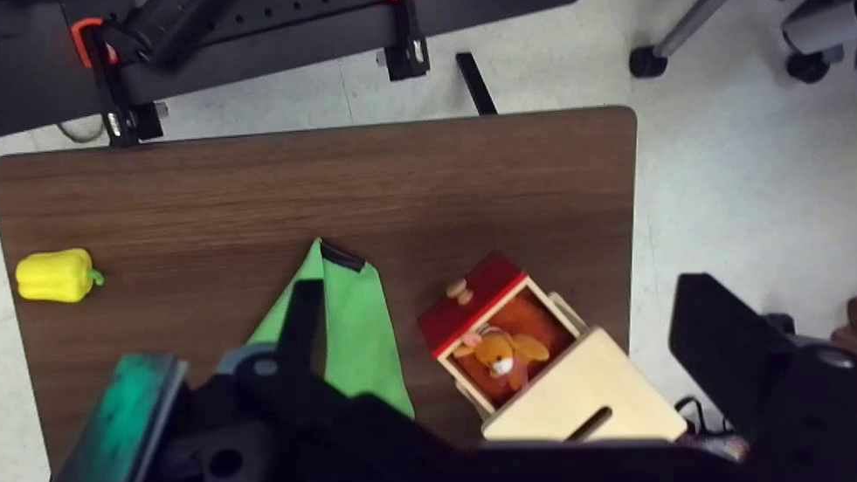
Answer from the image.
<question>Quick check: width of the yellow pepper near column 56, row 275?
[A] 7.4 centimetres
[B] 4.9 centimetres
[C] 11.4 centimetres</question>
<answer>[B]</answer>
<question>Where along the depth axis is the yellow pepper near column 56, row 275, counting from the camera?
[A] 57.8 centimetres
[B] 33.8 centimetres</question>
<answer>[A]</answer>
